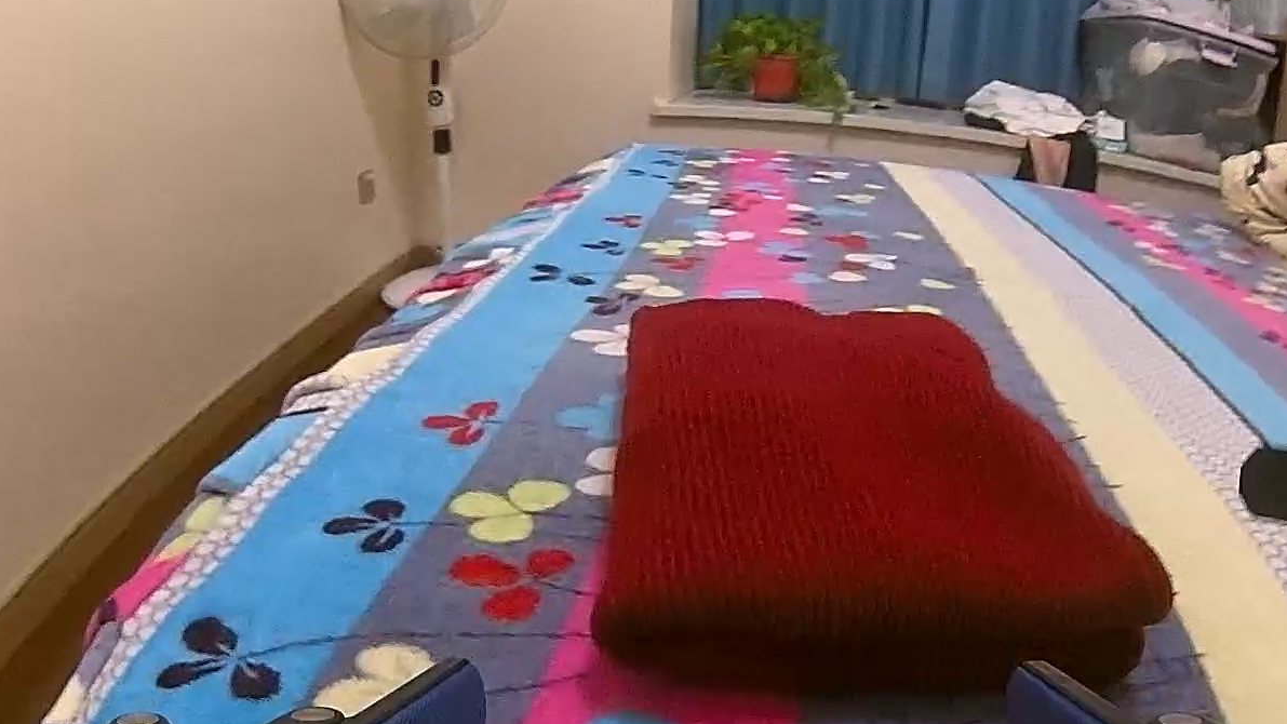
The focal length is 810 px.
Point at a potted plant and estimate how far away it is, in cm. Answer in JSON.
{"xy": [764, 55], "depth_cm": 217.6}
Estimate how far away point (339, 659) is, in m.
0.331
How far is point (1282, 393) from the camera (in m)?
0.743
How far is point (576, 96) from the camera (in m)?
2.050
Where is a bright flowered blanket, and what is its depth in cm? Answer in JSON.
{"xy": [423, 504], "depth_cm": 44.5}
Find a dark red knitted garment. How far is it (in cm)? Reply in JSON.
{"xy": [836, 508], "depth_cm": 34.4}
